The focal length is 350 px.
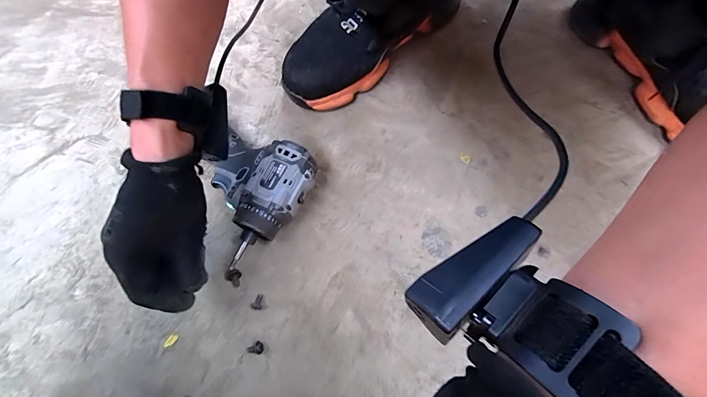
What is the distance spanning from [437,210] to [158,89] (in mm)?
295

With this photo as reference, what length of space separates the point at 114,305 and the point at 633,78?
0.671 metres

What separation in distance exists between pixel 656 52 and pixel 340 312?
1.447 feet

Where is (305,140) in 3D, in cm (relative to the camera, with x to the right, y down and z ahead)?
(-6.0, -7.2, 43.6)

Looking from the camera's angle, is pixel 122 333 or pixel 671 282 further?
pixel 122 333

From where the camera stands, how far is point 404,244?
0.394 m

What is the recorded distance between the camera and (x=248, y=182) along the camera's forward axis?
0.368m

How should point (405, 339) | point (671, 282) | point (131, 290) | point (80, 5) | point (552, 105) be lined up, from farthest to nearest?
point (80, 5) → point (552, 105) → point (405, 339) → point (131, 290) → point (671, 282)

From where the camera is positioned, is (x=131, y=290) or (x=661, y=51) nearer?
(x=131, y=290)

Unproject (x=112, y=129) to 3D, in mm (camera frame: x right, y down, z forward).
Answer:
(-307, -88, 451)

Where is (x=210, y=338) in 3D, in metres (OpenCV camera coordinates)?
(-0.147, 0.144, 0.365)

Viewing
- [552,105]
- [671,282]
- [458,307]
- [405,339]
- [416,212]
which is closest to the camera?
[671,282]

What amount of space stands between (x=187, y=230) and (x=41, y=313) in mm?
230

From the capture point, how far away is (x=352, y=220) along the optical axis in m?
0.404

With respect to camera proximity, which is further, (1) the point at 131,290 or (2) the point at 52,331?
(2) the point at 52,331

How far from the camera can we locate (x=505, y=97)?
45.2 centimetres

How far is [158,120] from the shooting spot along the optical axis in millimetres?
262

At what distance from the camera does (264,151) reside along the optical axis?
0.385 metres

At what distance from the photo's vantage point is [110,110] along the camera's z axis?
46.2 centimetres

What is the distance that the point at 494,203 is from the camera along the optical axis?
40.6 centimetres

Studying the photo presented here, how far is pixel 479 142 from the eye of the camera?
1.420ft

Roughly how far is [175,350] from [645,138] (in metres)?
0.586

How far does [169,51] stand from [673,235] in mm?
313
